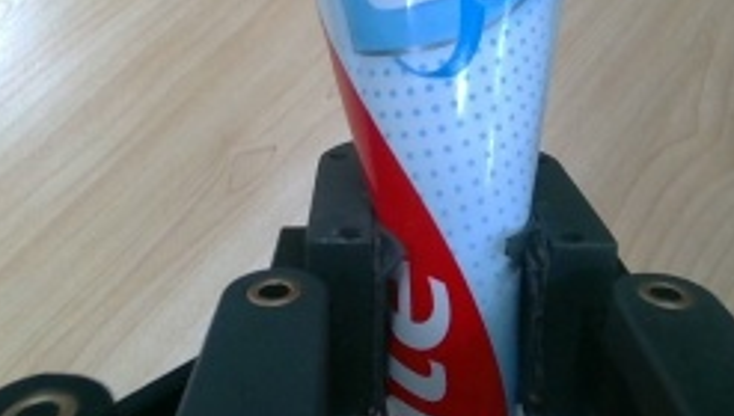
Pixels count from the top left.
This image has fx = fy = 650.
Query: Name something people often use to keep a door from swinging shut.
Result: A doorstop
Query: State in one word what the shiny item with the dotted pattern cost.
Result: Unknown
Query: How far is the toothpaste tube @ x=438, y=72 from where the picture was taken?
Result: 7.8 centimeters
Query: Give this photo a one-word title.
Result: Gripped
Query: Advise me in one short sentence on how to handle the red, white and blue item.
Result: Hold it gently so its contents don't get squeezed out.
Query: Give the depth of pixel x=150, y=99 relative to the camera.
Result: 32.0 centimeters
